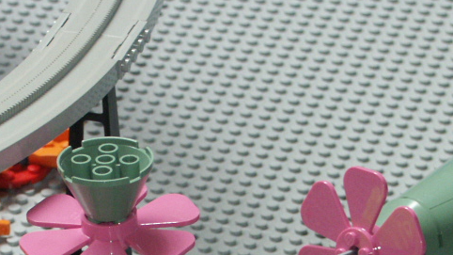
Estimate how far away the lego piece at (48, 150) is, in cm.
125.0
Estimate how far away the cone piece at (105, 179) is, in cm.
103.4
